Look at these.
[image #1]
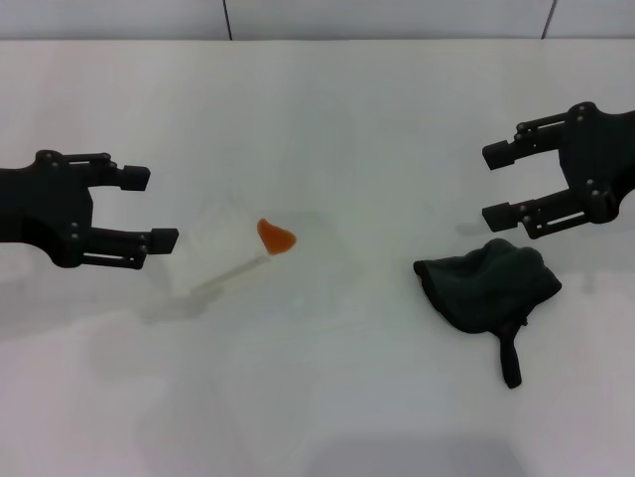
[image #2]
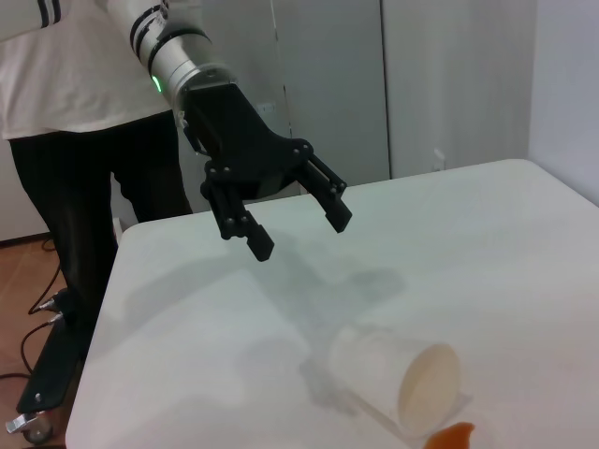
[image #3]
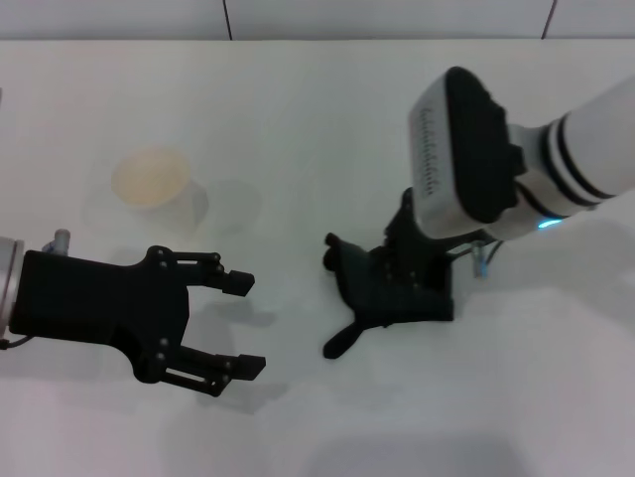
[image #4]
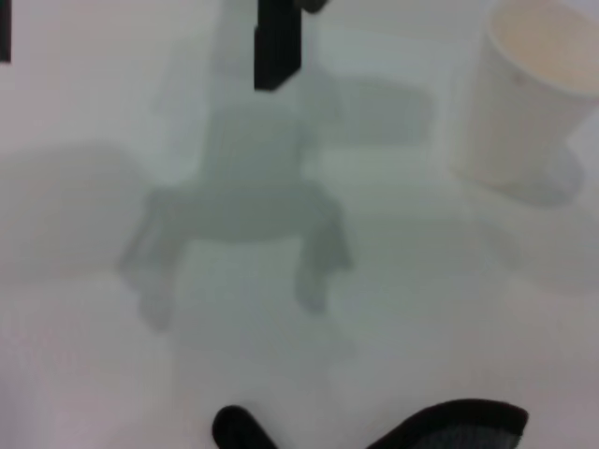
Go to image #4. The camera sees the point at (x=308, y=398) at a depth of 25.4 cm.
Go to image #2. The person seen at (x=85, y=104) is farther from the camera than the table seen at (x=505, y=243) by 52.9 cm.
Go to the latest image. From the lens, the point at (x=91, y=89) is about 33.1 cm away.
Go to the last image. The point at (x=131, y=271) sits 27.1 cm from the camera.
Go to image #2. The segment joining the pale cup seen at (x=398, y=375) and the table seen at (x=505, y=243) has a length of 26.1 cm.
